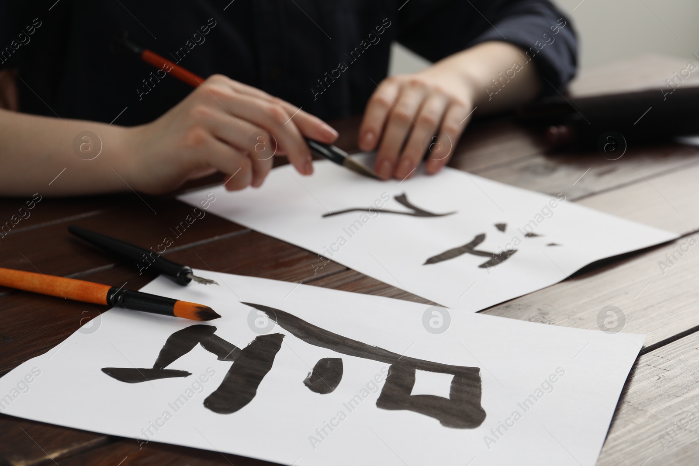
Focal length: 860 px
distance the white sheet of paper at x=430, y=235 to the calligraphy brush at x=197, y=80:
216 millimeters.
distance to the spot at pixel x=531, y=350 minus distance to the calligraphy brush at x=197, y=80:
-207 millimeters.
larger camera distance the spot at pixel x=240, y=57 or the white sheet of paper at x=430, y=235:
The spot at pixel x=240, y=57.
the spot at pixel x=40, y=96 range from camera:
731 millimeters.
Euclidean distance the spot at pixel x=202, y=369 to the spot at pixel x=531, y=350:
152 millimeters.
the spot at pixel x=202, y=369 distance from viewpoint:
388 millimeters.
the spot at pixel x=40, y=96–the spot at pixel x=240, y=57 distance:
175 millimeters.
